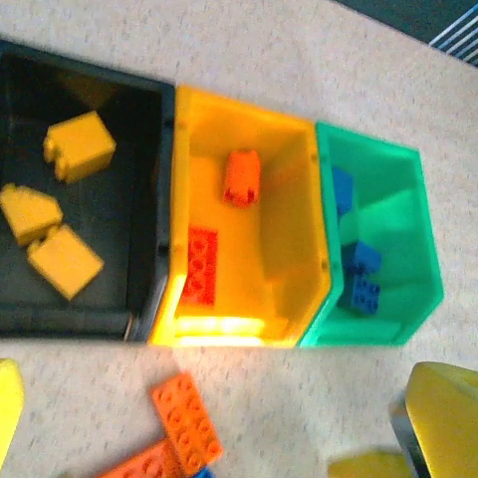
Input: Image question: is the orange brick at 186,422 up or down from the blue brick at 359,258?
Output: down
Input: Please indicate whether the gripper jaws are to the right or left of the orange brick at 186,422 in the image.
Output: right
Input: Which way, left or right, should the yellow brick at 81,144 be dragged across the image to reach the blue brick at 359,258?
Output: right
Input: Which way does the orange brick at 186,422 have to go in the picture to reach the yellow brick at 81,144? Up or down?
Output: up
